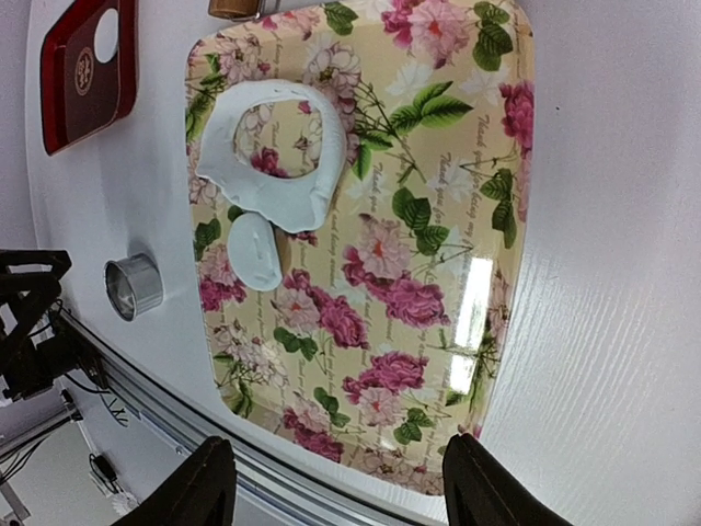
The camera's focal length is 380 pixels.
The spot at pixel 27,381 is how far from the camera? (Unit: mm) It's about 390 mm away.
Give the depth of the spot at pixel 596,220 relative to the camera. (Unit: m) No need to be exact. Around 0.15 m.
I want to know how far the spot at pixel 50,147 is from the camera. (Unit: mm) Depth: 368 mm.
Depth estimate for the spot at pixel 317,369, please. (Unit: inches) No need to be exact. Maybe 10 in.
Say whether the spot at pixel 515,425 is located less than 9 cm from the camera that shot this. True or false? False
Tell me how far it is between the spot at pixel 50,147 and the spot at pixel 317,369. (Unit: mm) The distance is about 437 mm.
